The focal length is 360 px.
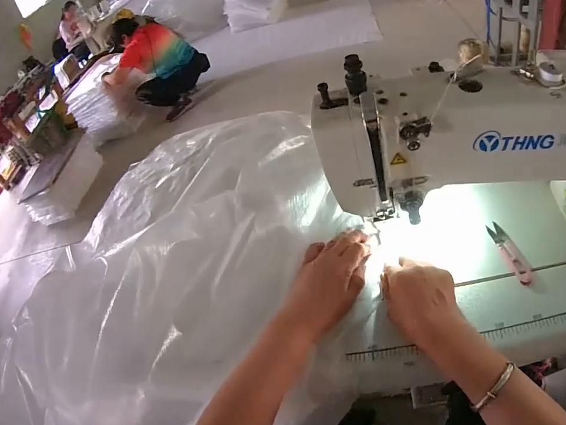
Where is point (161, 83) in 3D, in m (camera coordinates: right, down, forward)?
(-0.837, -0.836, 2.191)

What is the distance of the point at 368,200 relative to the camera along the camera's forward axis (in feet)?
1.197

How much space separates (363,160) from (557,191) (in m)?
0.309

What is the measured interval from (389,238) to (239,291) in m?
0.207

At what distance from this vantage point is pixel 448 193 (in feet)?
1.550

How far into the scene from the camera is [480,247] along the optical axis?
1.313ft

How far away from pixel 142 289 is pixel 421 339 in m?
0.310

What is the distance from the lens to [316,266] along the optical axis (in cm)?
41.7

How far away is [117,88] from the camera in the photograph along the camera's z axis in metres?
2.148

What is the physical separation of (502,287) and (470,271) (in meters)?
0.044

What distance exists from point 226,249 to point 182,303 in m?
0.088

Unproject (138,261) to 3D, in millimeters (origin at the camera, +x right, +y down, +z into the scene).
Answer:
(-165, 51, 378)

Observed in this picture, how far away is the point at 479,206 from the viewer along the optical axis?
1.443 feet

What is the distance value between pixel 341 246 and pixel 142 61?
2.337 metres

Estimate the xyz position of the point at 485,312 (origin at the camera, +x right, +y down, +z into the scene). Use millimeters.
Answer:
(227, 115, 352)

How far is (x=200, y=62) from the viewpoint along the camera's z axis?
7.339 feet

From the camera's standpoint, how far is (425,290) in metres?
0.348

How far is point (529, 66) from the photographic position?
255mm
